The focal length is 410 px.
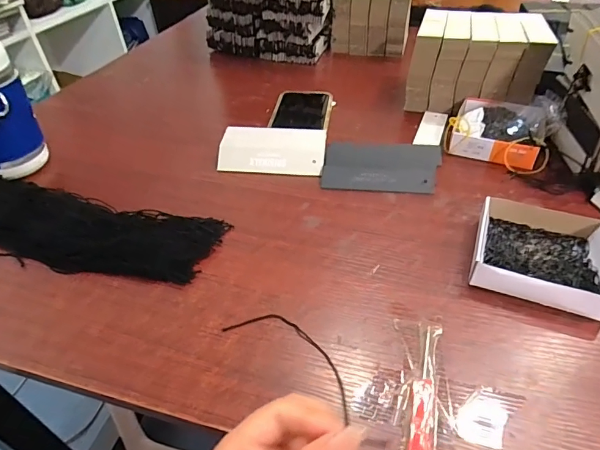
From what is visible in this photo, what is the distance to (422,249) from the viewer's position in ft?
1.28

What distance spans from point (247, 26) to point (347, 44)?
0.19 meters

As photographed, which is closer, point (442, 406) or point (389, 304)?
point (442, 406)

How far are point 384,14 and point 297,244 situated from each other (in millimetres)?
533

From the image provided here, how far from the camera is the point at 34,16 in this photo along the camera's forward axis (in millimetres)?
1457

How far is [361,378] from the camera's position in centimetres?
29.3

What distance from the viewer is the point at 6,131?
1.463 feet

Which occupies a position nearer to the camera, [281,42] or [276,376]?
[276,376]

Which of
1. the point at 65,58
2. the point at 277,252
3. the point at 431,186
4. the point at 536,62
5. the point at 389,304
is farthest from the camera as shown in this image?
the point at 65,58

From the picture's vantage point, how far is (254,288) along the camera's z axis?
1.183 ft

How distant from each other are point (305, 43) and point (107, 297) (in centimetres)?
55.1

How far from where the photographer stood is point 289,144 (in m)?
0.50

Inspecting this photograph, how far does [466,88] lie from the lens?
56.0cm

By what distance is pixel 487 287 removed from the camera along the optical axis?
343mm

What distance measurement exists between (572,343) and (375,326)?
0.14 m

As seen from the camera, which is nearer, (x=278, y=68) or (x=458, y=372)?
(x=458, y=372)

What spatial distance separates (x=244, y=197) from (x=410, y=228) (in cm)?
18.1

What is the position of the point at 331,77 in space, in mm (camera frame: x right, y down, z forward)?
(57, -264, 737)

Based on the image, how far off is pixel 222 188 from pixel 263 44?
1.342 feet

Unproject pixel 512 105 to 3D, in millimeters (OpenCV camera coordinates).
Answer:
(277, -156, 535)

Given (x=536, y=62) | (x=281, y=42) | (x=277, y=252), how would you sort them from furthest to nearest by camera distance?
1. (x=281, y=42)
2. (x=536, y=62)
3. (x=277, y=252)

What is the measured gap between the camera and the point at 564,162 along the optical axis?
0.49 metres

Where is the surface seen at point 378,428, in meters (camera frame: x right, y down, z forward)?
(0.051, 0.131, 0.265)
